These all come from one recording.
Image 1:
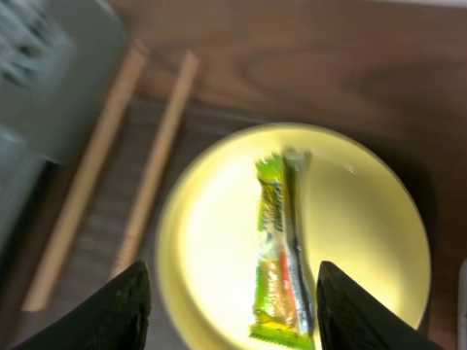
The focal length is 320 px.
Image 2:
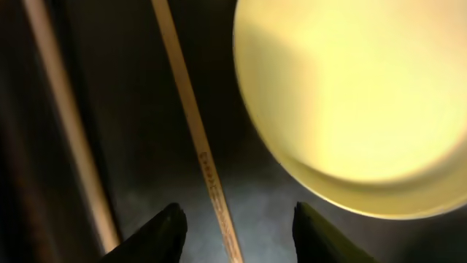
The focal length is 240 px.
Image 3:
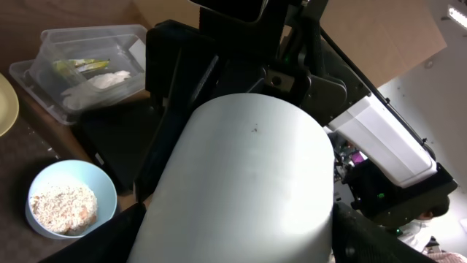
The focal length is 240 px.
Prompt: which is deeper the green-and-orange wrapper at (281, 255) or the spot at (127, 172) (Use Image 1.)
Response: the spot at (127, 172)

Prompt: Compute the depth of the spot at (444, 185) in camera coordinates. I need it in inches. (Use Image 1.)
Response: 9.6 inches

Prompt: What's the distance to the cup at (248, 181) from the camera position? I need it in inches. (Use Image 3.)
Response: 2.9 inches

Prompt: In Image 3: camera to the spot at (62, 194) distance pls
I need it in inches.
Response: 14.6 inches

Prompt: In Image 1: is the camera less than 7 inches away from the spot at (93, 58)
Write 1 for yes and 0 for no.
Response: 0

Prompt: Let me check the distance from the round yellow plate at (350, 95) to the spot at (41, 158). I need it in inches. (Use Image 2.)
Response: 7.4 inches

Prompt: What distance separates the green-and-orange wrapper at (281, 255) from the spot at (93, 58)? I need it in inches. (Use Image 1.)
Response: 9.8 inches

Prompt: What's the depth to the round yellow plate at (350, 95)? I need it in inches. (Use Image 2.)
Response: 6.1 inches

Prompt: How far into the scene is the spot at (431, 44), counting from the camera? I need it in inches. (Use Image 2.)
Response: 6.3 inches

